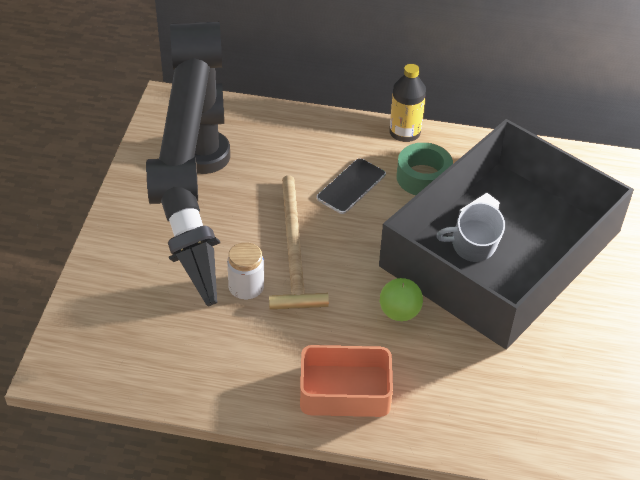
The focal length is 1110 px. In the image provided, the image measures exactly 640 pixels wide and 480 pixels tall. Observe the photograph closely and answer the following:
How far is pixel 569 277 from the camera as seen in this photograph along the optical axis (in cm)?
210.8

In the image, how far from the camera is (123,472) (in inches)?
113.71

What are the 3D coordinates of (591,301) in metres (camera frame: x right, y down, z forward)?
(0.514, 0.116, 2.108)

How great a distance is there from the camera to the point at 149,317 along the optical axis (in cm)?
205.6

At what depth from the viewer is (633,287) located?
2134mm

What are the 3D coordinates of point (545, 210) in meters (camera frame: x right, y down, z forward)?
(0.459, -0.060, 2.264)

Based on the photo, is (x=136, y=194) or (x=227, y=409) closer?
(x=227, y=409)

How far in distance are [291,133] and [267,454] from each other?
958 mm

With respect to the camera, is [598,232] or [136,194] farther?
[136,194]

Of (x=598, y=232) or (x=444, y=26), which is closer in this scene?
(x=598, y=232)

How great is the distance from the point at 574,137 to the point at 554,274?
647mm

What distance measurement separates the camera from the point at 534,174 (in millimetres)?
2300

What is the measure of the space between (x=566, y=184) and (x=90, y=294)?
968 millimetres

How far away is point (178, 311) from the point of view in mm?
2067

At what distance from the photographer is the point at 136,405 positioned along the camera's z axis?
192.5 centimetres

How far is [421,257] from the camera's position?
2043 millimetres

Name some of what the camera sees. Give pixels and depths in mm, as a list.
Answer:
- phone (351, 186): 2289 mm
- hammer (295, 259): 2128 mm

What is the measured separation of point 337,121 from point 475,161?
34.9 cm
